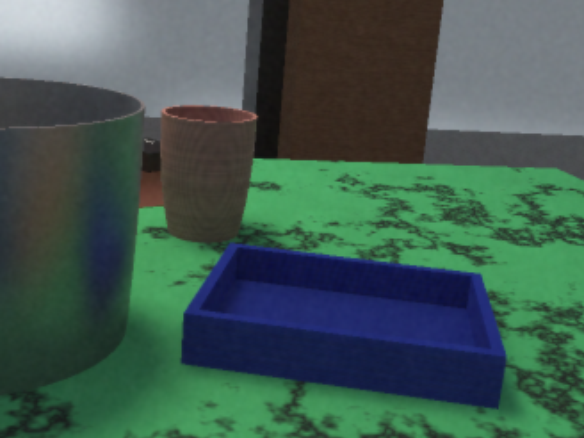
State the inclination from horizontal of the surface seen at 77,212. ~88 deg.
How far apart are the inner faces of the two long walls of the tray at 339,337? ~10.0cm.
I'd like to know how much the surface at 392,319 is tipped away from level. ~0 deg.
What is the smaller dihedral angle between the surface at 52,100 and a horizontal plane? ~89 deg.
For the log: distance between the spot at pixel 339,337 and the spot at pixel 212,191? ~20.9cm.
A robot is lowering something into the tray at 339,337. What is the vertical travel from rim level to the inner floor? ~2.2cm.
